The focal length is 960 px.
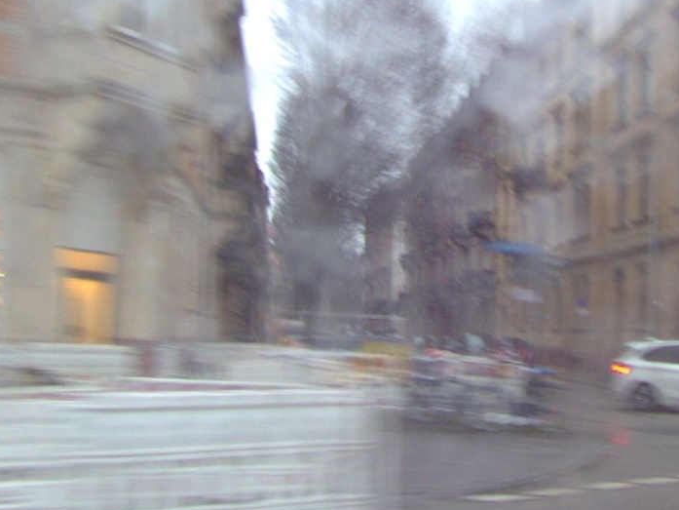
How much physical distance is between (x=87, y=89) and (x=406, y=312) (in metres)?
6.11

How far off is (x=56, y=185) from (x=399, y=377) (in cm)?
646

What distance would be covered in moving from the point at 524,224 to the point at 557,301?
1161 centimetres

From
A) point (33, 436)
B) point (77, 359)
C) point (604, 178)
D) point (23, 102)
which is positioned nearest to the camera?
point (33, 436)

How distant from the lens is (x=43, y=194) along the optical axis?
16111mm

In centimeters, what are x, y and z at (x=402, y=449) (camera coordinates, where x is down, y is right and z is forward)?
(327, 112, 1660)

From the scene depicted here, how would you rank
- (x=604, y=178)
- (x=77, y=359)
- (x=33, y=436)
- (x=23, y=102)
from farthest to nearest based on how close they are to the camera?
(x=604, y=178) > (x=23, y=102) > (x=77, y=359) > (x=33, y=436)

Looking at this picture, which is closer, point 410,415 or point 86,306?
point 86,306

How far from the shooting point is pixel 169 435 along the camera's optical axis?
6.59m

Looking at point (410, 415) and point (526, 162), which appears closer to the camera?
point (410, 415)

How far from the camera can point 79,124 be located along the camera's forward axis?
15.8m

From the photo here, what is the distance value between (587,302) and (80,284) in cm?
3218

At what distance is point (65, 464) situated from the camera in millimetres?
6257

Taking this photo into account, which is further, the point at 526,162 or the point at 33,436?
the point at 526,162

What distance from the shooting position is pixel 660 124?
30827mm

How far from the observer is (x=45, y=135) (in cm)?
1615

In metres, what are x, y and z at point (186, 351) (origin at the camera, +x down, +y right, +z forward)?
(0.78, -1.26, 8.10)

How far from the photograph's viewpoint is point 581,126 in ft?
130

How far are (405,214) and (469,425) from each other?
4161 millimetres

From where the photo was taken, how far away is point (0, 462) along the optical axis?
6295mm

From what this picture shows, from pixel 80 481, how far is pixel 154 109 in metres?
11.4

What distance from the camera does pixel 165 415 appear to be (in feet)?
21.6

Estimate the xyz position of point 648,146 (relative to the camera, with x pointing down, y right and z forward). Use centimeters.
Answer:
(-357, 1061, 3241)
